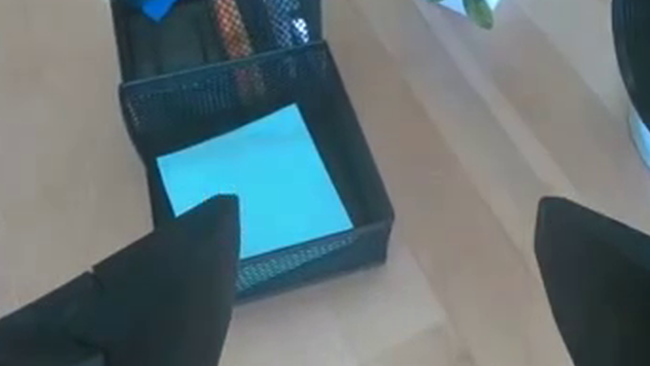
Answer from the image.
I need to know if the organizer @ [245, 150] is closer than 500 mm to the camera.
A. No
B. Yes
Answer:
B
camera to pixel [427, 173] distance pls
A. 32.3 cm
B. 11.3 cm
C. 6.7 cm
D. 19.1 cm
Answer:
A
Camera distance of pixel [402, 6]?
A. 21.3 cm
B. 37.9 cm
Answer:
B
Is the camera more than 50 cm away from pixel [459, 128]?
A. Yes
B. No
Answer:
B
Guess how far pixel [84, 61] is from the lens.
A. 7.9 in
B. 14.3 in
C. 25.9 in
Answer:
B
